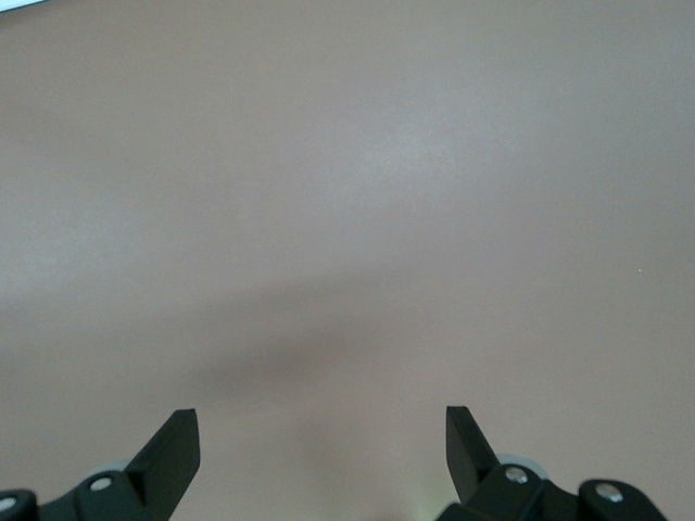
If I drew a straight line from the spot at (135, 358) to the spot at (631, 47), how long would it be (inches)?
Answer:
35.0 in
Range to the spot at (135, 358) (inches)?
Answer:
26.8 in
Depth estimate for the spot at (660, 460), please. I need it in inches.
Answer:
26.2 in
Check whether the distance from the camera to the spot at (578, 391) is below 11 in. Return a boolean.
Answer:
false
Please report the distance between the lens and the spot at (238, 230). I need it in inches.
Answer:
25.5 in
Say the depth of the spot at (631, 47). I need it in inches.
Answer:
23.4 in
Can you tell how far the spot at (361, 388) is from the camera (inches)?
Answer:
26.5 in
